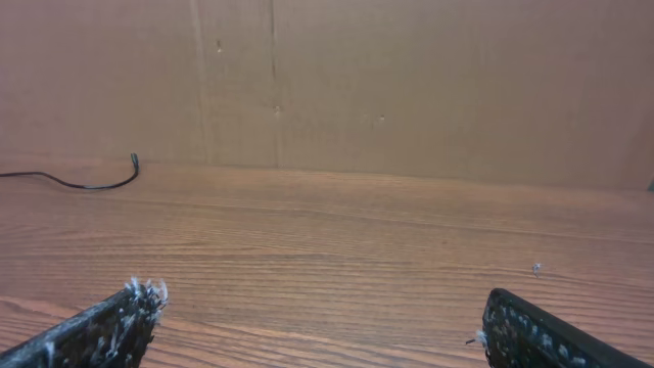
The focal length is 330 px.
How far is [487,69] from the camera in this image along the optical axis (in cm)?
53.7

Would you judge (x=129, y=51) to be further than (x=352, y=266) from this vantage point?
Yes

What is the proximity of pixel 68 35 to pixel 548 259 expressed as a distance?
0.860 m

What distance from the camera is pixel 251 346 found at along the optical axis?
0.294 metres

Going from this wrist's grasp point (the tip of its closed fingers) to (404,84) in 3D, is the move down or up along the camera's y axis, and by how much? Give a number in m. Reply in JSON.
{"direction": "up", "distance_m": 0.202}

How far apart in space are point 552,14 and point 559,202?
11.47 inches

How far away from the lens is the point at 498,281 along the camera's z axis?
37.1cm

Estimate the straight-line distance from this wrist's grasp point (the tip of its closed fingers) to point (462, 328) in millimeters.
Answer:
275

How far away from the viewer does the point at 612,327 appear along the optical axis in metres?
0.314

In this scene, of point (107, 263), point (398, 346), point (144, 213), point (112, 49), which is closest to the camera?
point (398, 346)

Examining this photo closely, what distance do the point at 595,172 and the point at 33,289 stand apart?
32.88 inches

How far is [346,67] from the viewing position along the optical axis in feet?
1.860

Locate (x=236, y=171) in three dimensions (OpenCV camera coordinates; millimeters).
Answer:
(-170, -22, 643)

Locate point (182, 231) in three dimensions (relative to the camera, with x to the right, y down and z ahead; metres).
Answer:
(-0.195, 0.067, 0.456)

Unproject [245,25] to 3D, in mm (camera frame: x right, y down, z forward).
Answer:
(-133, -268, 561)

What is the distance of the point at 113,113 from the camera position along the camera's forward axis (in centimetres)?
66.1

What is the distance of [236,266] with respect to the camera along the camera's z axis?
392mm

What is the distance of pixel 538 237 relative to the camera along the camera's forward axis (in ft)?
1.470

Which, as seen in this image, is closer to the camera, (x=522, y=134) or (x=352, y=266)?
(x=352, y=266)

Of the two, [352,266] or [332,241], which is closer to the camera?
[352,266]

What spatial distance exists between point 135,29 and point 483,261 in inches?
26.56

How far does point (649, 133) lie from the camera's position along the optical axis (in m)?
0.543

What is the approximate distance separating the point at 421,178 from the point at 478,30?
260mm

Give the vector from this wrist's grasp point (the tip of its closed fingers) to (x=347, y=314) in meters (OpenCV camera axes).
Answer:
(0.024, 0.095, 0.233)

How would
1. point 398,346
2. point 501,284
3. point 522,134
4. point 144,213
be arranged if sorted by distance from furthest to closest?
point 522,134
point 144,213
point 501,284
point 398,346

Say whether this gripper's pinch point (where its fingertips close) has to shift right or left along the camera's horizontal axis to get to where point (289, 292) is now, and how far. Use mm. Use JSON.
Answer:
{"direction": "left", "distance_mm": 37}

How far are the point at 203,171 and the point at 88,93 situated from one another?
0.280 m
